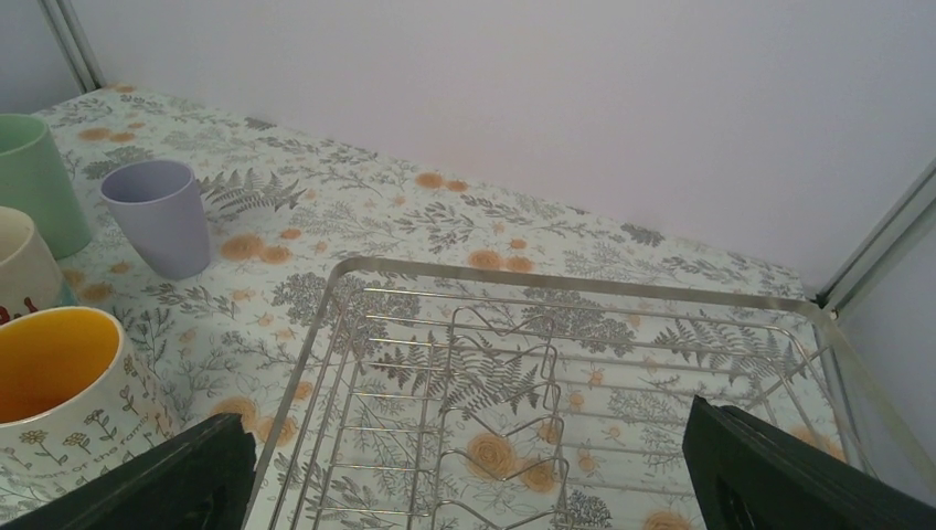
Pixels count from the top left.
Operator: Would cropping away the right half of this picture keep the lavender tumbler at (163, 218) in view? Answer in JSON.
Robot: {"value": "yes"}
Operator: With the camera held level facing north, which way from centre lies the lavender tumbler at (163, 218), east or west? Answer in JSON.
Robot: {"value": "west"}
